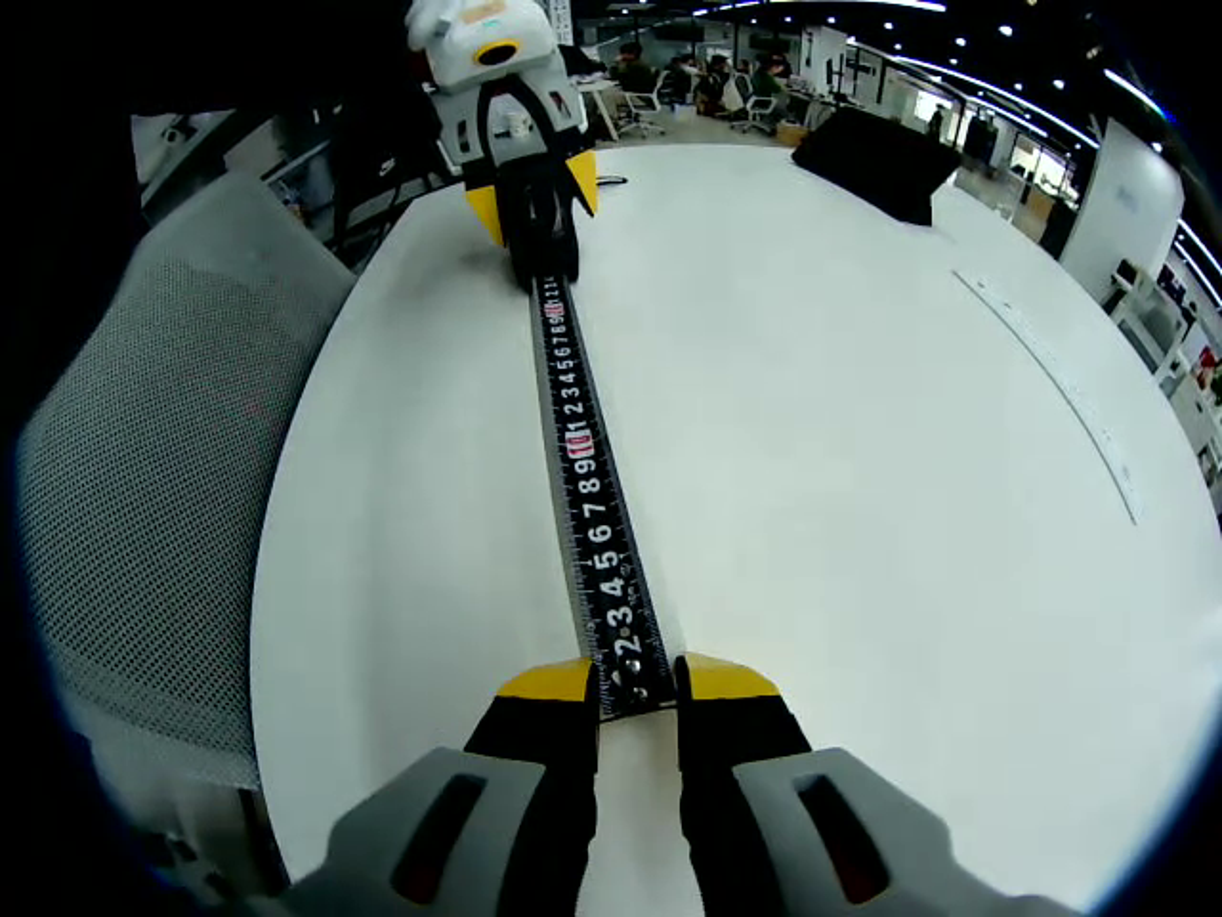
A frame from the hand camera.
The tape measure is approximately 0.026 metres in width.
